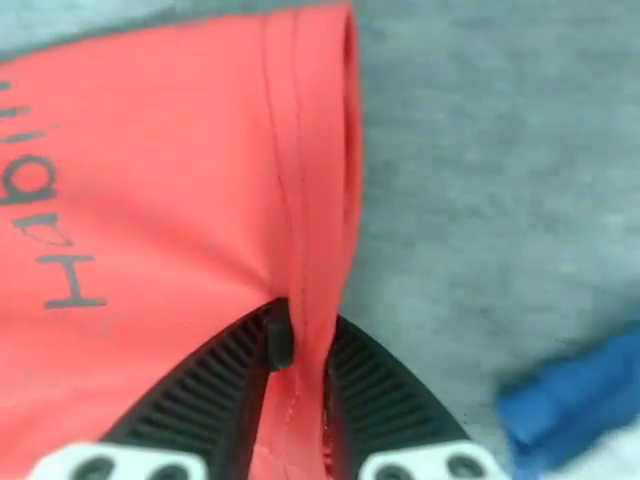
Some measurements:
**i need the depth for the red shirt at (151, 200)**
13.8cm.

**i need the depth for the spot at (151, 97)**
13.2cm.

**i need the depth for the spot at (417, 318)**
14.9cm.

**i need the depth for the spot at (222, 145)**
13.4cm.

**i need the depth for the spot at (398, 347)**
15.4cm.

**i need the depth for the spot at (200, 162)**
13.5cm.

